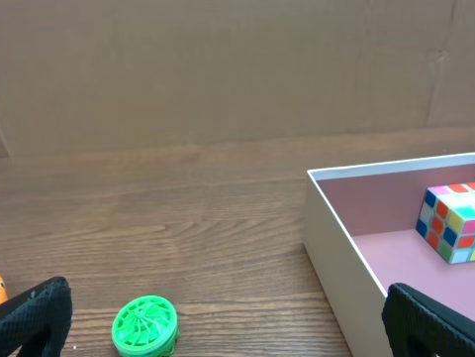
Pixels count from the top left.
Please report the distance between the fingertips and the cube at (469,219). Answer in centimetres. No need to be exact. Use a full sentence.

From the fingertips, the distance to the cube at (469,219) comes to 29 cm.

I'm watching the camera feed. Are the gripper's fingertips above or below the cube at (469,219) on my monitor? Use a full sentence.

In the photo, the gripper's fingertips are below the cube at (469,219).

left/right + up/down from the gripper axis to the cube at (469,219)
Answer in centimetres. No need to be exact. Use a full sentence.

Move the gripper 22 cm to the right and 9 cm down.

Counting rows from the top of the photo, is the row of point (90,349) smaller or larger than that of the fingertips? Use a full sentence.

The row number is larger for point (90,349).

